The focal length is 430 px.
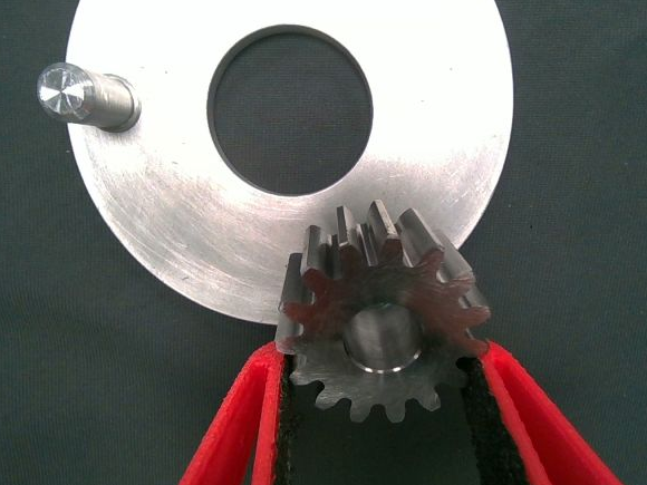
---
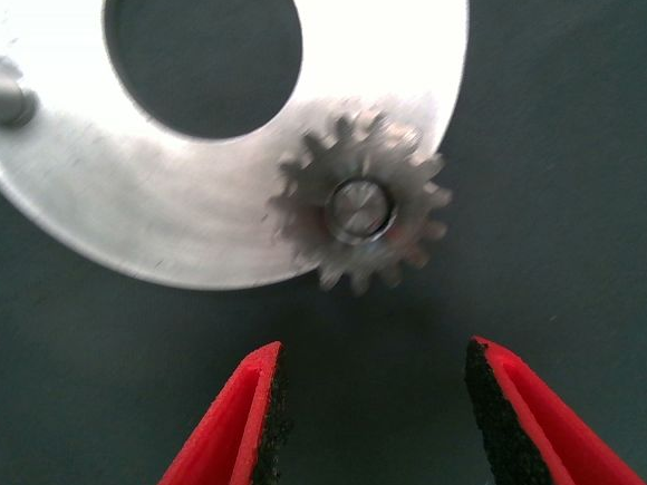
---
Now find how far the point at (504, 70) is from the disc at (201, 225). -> 10.0cm.
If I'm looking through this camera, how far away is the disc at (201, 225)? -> 13.0cm.
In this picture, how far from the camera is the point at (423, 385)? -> 15.0cm.
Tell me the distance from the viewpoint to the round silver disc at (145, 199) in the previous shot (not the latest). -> 14.1cm.
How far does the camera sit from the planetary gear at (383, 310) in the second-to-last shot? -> 8.5cm.
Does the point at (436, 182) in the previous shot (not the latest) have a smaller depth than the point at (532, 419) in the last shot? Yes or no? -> No.
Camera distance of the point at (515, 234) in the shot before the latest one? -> 14.5cm.
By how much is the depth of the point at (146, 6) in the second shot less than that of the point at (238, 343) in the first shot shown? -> 3.9cm.
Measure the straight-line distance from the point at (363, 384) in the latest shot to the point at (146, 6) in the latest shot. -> 13.2cm.
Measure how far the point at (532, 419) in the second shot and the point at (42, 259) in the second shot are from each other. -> 13.7cm.
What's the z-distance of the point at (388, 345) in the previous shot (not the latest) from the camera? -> 8.5cm.
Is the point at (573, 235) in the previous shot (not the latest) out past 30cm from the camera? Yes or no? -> No.
